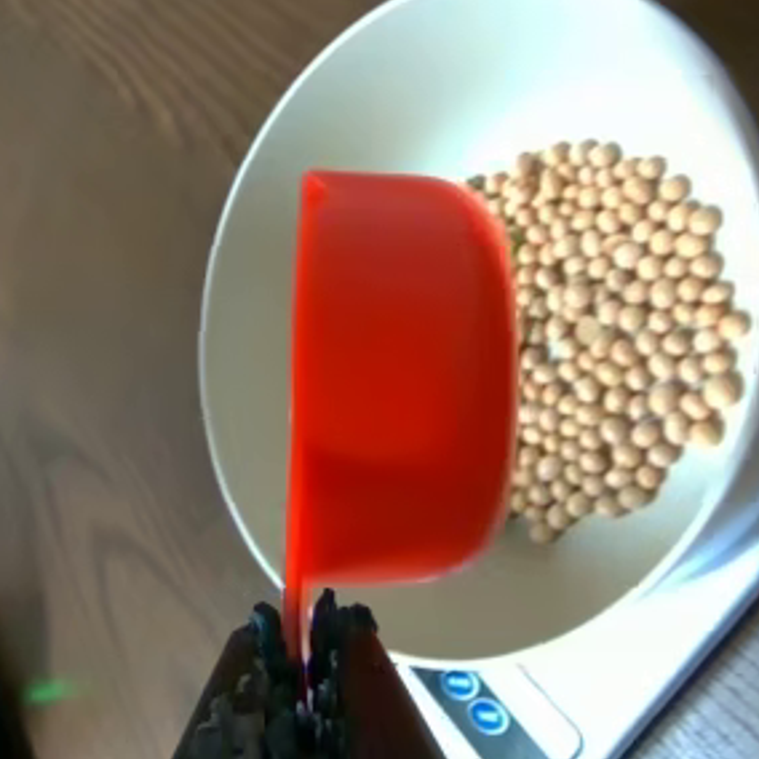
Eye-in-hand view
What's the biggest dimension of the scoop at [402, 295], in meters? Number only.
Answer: 0.050
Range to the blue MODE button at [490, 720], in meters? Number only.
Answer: 0.280
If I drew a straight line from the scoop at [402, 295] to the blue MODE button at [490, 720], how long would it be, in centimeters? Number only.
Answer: 22.4
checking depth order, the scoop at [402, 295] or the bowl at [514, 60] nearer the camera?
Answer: scoop
